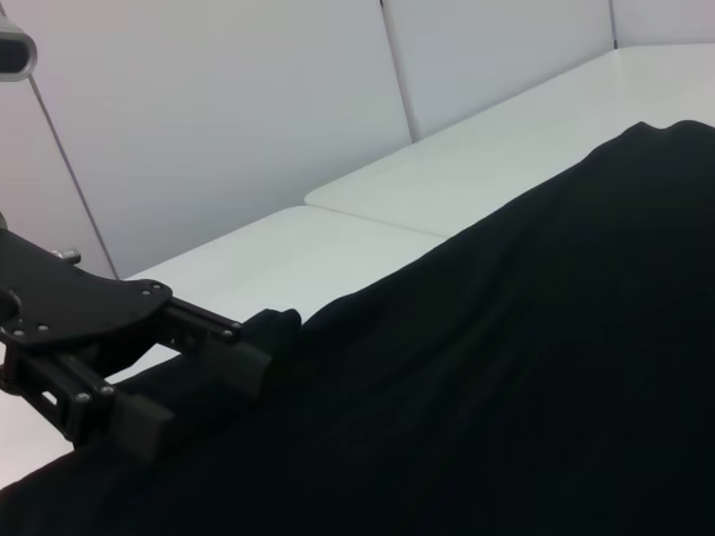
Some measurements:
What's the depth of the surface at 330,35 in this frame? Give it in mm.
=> 909 millimetres.
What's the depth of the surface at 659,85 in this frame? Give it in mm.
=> 939 millimetres.
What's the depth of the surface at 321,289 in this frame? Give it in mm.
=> 641 millimetres.
